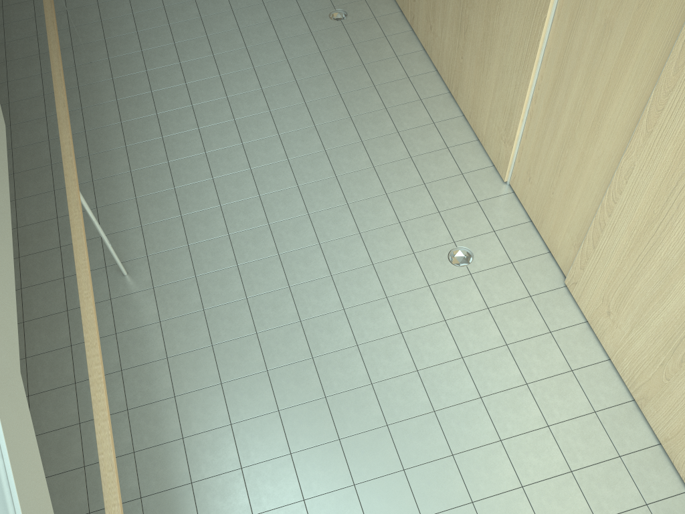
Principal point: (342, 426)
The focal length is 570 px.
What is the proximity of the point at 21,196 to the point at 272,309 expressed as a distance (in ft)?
8.18

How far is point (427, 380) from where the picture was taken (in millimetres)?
3796

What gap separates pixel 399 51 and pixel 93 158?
295cm

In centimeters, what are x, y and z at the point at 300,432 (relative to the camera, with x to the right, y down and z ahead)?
(-27, 3, 368)

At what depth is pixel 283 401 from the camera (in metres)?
3.78

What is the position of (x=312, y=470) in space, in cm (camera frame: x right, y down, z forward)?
(-19, 27, 356)

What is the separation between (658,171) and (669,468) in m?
1.69

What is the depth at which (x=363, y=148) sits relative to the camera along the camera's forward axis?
15.6ft

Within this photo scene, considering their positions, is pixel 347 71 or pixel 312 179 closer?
pixel 312 179

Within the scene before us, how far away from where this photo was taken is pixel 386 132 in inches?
190

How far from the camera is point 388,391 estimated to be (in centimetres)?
377

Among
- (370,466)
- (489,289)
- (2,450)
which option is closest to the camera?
(2,450)

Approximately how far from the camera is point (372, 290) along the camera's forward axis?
13.6 feet

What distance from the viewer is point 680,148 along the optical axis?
2.71 metres

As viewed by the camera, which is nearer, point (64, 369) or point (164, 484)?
point (164, 484)

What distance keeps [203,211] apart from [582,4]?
113 inches

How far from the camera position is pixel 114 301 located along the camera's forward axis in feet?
13.8

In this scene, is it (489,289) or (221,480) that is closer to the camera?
(221,480)

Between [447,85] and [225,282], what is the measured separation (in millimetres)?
2748

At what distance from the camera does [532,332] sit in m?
3.91

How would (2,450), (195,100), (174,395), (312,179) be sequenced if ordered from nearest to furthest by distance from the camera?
(2,450), (174,395), (312,179), (195,100)

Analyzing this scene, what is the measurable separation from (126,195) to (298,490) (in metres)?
2.97

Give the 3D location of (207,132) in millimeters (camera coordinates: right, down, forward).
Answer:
(-1173, -2567, 4947)
